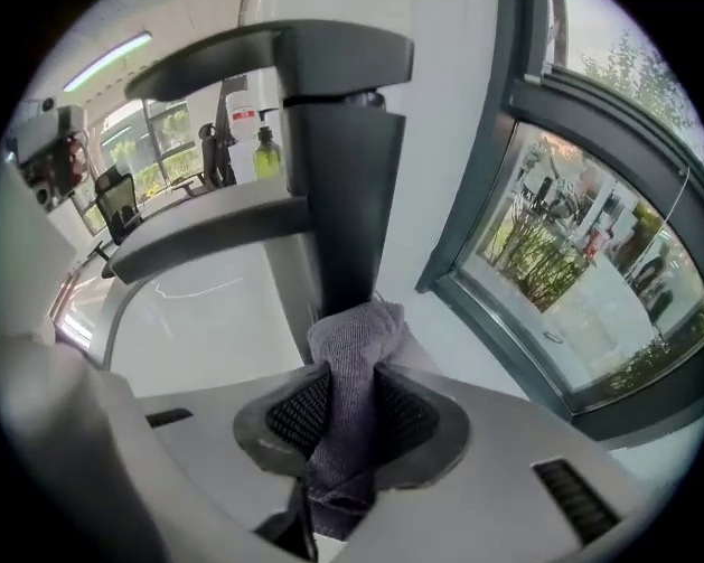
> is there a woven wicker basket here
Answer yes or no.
no
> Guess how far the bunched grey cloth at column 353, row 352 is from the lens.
roughly 100 mm
